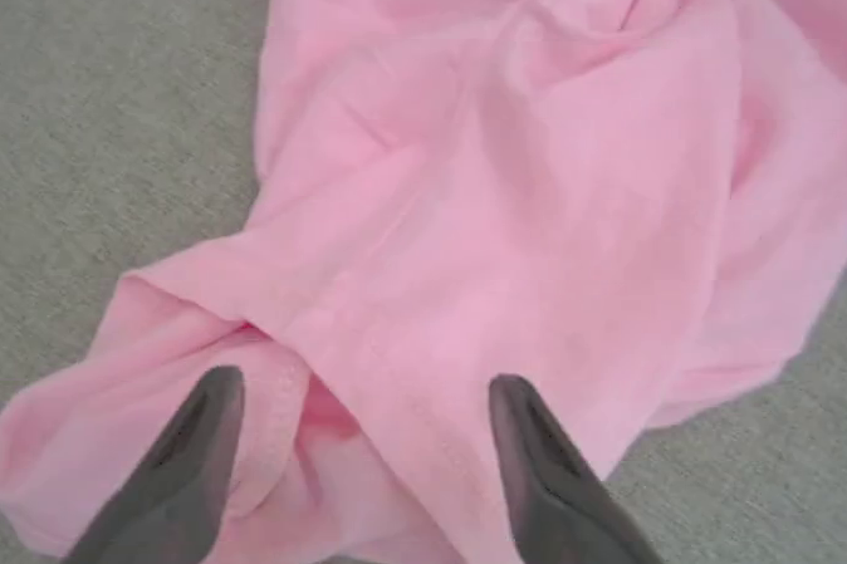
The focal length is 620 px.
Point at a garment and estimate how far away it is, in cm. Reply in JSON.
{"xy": [587, 112], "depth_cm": 12.9}
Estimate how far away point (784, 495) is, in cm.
15.0
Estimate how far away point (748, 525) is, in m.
0.15
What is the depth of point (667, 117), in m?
0.13
